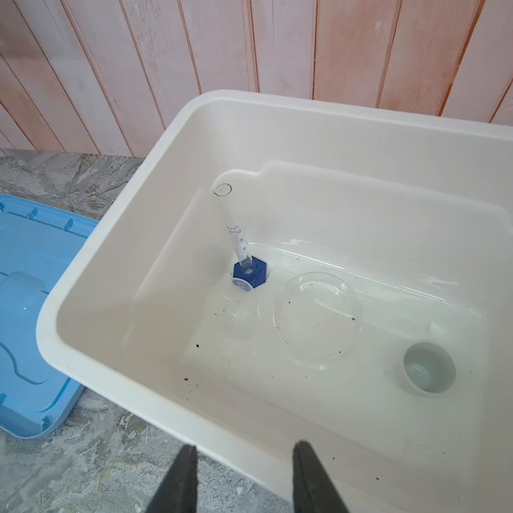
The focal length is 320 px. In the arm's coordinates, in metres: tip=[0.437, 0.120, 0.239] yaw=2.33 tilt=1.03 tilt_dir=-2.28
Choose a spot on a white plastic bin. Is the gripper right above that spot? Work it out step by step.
White plastic bin: pixel (303, 105)
Where the gripper would land: (261, 468)
Gap right in the image ≈ 0.044 m
Gap up in the image ≈ 0.228 m
Image right, in the arm's axes = (cos(yaw), sin(yaw)) = (cos(2.33), sin(2.33)) = (-0.688, 0.725)
Image up, in the arm's axes = (-sin(yaw), cos(yaw)) = (-0.725, -0.688)
Move = gap right × image right + gap up × image up = 0.044 × (-0.688, 0.725) + 0.228 × (-0.725, -0.688) = (-0.196, -0.125) m
New position = tip + move = (0.437, 0.120) + (-0.196, -0.125) = (0.241, -0.005) m
Distance to move = √((-0.196)² + (-0.125)²) = 0.232 m
Lined up (within 0.02 m)? 0.232 ≥ 0.02, so no
